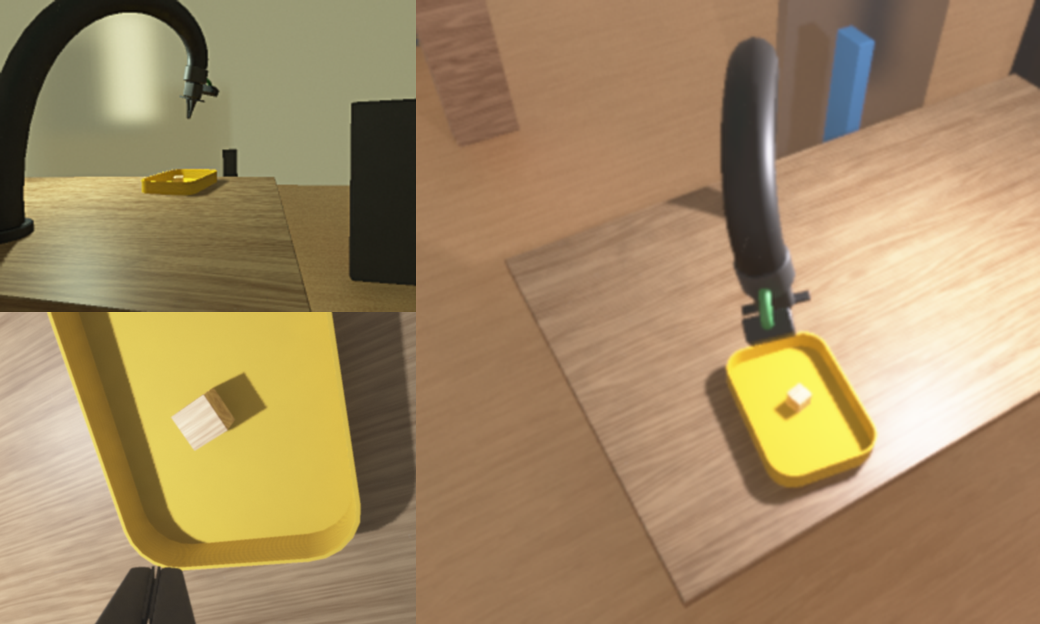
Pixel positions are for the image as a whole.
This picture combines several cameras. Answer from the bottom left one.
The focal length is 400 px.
Input: The block at (204, 419) or the spot at pixel (73, 483): which one is farther away from the camera?
Output: Probably the spot at pixel (73, 483).
Input: Estimate how far from the lens the tray at (270, 395) is. Round it.
Output: About 12 in.
Input: what is distance between the block at (204, 419) and the tray at (270, 395)
Round it.
Output: Estimated: 2 in.
Input: Give me the range from the camera to the spot at pixel (179, 550). Round it.
Output: Roughly 14 in from the viewpoint.
Input: Hey, which is nearer the camera, the spot at pixel (59, 337) or the spot at pixel (46, 377)?
Output: That would be the spot at pixel (59, 337).
Input: Where along the depth axis is the spot at pixel (103, 518), counting from the camera? Round it.
Output: About 15 in from the camera.
Input: Find the distance between the spot at pixel (343, 562) and the camera. Round it.
Output: 13 in from the camera.
